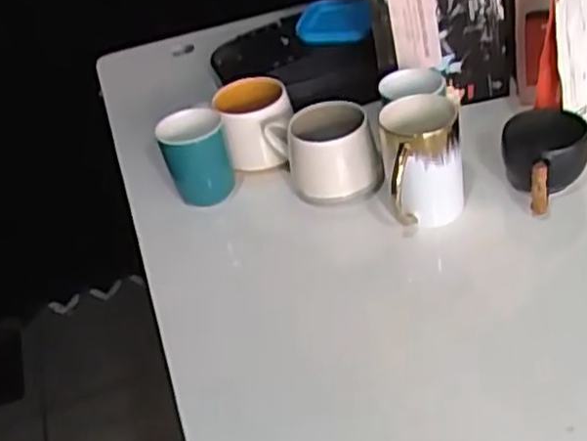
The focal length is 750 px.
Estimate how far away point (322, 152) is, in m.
0.716
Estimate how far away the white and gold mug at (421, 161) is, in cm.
69.5
